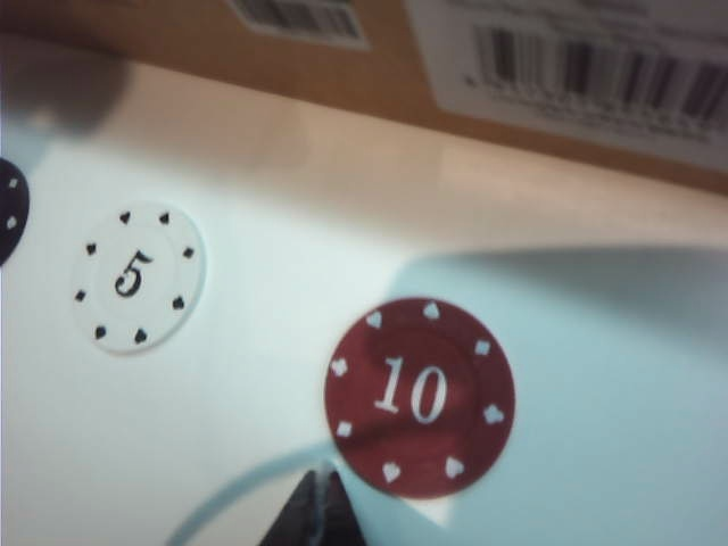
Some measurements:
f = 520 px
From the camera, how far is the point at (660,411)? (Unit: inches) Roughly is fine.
4in

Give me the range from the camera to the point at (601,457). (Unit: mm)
92mm

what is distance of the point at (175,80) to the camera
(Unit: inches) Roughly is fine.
6in

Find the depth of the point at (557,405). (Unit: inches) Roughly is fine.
4in

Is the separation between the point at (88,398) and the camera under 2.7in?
no

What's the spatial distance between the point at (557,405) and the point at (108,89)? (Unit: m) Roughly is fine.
0.15m

